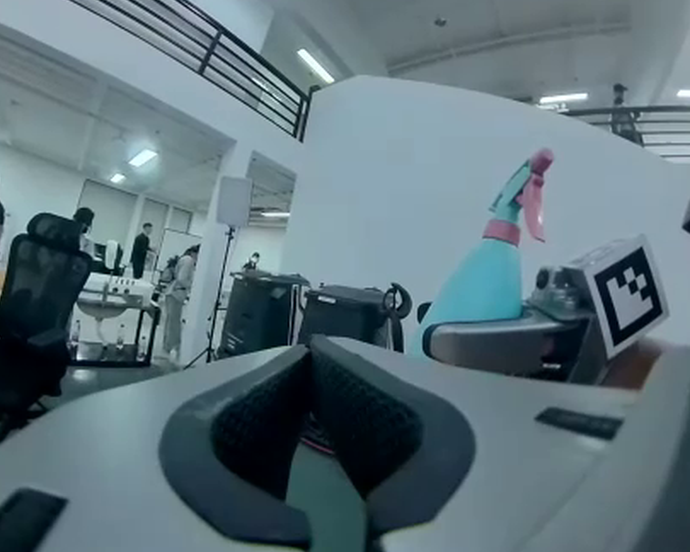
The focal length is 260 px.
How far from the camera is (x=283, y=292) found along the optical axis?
6.515ft

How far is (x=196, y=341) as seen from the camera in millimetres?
2167

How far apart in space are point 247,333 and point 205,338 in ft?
2.05

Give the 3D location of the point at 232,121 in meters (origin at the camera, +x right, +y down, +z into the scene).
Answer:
(-1.093, -1.492, 2.062)

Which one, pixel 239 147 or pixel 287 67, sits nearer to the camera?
pixel 239 147

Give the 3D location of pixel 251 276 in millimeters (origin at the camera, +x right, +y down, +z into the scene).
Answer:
(-744, 24, 1993)

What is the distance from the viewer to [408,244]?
225.2 centimetres

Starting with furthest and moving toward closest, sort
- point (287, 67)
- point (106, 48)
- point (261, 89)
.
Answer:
point (287, 67), point (261, 89), point (106, 48)

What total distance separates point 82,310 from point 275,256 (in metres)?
4.55

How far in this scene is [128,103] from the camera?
171.0cm

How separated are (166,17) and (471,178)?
129.00 inches

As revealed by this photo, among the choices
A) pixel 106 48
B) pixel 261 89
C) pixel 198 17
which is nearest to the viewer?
pixel 106 48

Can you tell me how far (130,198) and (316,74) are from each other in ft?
17.34

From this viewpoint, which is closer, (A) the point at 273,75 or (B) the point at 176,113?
(B) the point at 176,113

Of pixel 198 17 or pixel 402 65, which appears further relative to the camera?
pixel 402 65

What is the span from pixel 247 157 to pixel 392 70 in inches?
182.29

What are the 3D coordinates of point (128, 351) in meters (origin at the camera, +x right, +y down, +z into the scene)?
(-1.879, 0.789, 1.871)

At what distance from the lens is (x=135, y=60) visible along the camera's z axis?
1150mm

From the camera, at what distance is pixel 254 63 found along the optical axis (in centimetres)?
230.6

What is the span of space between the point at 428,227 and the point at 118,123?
3739 millimetres

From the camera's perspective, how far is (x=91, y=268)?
0.88 m

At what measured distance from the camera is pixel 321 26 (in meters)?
2.79

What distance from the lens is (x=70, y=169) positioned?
3.37m
